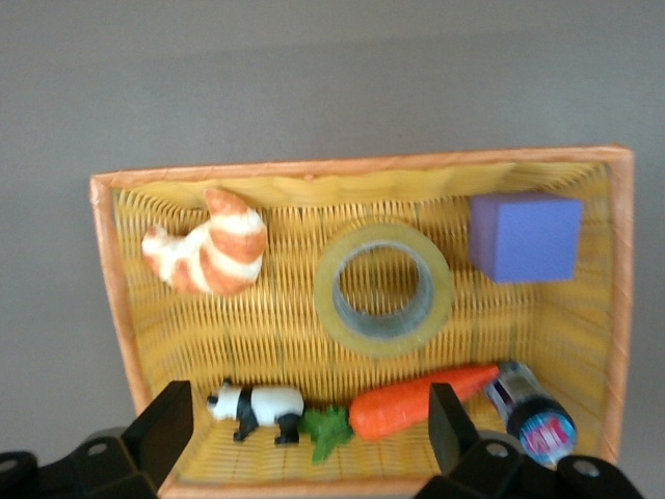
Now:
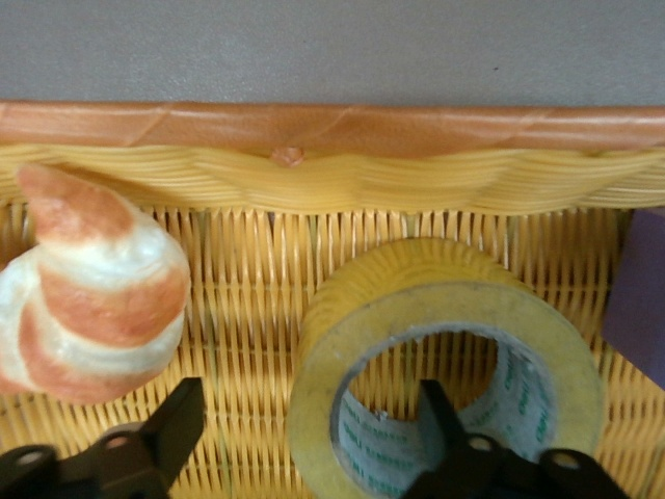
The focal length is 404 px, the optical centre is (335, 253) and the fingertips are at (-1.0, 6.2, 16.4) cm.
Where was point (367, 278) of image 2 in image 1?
[346, 231]
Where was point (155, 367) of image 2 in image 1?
[251, 278]
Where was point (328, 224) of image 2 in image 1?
[328, 211]
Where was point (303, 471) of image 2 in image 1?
[321, 319]
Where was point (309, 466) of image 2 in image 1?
[324, 316]
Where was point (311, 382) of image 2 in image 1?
[323, 272]
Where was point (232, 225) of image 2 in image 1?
[283, 215]
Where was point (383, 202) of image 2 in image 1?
[353, 198]
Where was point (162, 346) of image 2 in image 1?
[255, 268]
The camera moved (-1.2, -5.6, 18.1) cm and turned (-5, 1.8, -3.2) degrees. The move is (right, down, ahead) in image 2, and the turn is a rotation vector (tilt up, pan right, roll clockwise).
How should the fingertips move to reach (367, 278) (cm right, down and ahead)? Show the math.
In image 1: (346, 231)
Lens distortion: small
Corrected for the turn = (346, 231) rotated by (5, -1.8, 3.2) degrees = (336, 196)
Parallax in y = 196 - 278 = -82 px
Pixels from centre = 196 - 253 = -57 px
Depth = (focal length · move down - pixels from centre · move ahead) / parallax = (404 · (-5.6) - (-57) · 18.1) / (-82) = (-2262.4 - (-1031.7)) / (-82) = -1230.7 / (-82) = 15.0 cm
Right of the camera = (x - centre x) · depth / focal length = (367 - 335) · 15.0 / 404 = 1.2 cm
Down from the camera = (y - centre y) · depth / focal length = (278 - 253) · 15.0 / 404 = 0.9 cm
Offset = (right, down, depth) - fingertips = (1.2, 0.9, 15.0) - (-1.0, 6.2, 16.4) = (2.2, -5.3, -1.4) cm
Between the fingers? no
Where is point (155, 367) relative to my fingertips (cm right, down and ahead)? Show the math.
In image 1: (251, 278)
Lens distortion: small
Corrected for the turn = (251, 278) rotated by (5, -1.8, 3.2) degrees = (237, 238)
Parallax in y = 238 - 367 = -129 px
Pixels from centre = 238 - 253 = -15 px
Depth = (focal length · move down - pixels from centre · move ahead) / parallax = (404 · (-5.6) - (-15) · 18.1) / (-129) = (-2262.4 - (-271.5)) / (-129) = -1990.9 / (-129) = 15.4 cm
Right of the camera = (x - centre x) · depth / focal length = (155 - 335) · 15.4 / 404 = -6.9 cm
Down from the camera = (y - centre y) · depth / focal length = (367 - 253) · 15.4 / 404 = 4.3 cm
Offset = (right, down, depth) - fingertips = (-6.9, 4.3, 15.4) - (-1.0, 6.2, 16.4) = (-5.9, -1.9, -1.0) cm
Between the fingers? no
